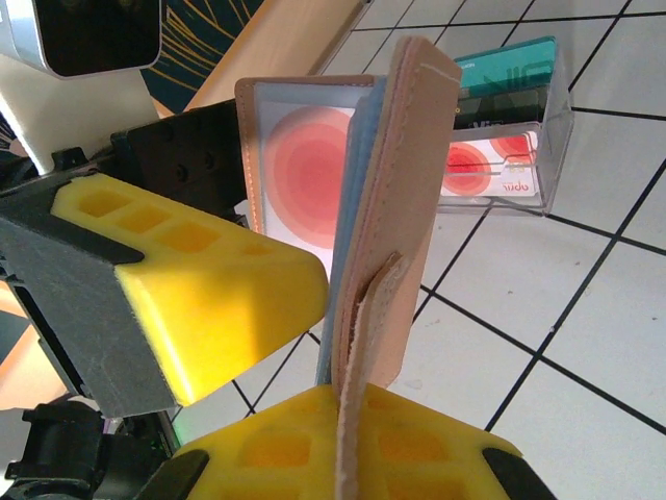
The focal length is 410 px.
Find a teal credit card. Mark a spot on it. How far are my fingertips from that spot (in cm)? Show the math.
Where the fingertips would meet: pixel (341, 406), depth ≈ 9.3 cm
Teal credit card: pixel (523, 65), depth ≈ 31.9 cm
Forward = object depth − fingertip depth = 31.9 − 9.3 = 22.6 cm
Right of the fingertips ≈ 14.8 cm
Down from the fingertips ≈ -18.2 cm
Distance = √(forward² + right² + down²) = √(22.6² + 14.8² + (-18.2)²) = 32.6 cm
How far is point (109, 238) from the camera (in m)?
0.079
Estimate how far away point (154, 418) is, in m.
0.497
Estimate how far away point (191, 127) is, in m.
0.152
